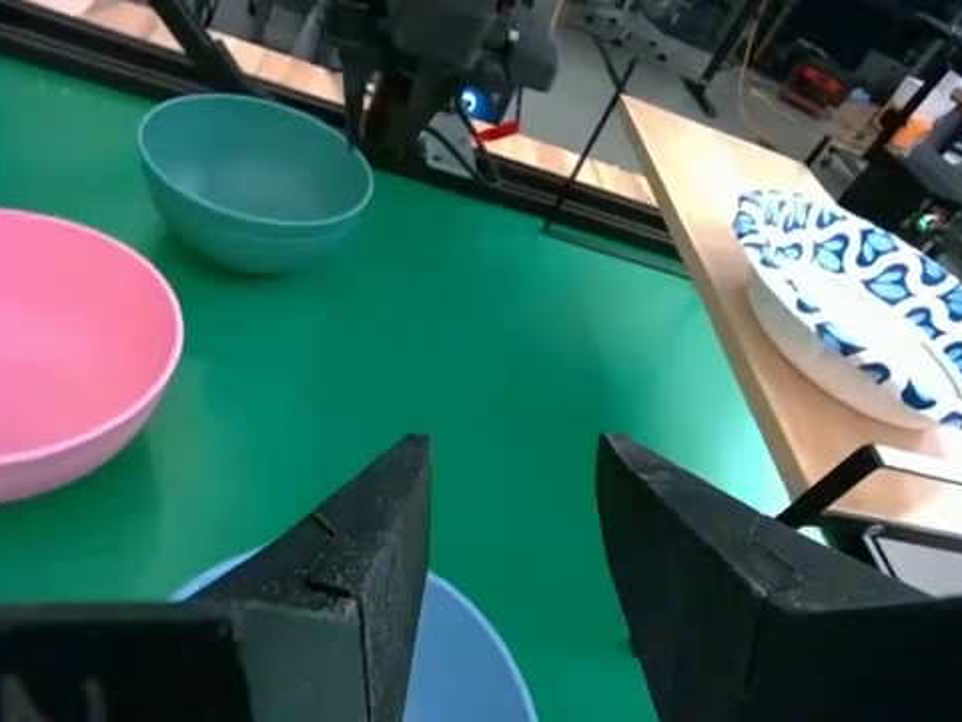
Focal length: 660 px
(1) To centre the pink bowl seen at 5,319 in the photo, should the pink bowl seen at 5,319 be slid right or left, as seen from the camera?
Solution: right
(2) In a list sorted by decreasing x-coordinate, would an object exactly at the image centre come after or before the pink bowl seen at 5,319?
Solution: before
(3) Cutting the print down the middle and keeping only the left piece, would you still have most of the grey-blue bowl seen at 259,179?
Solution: yes
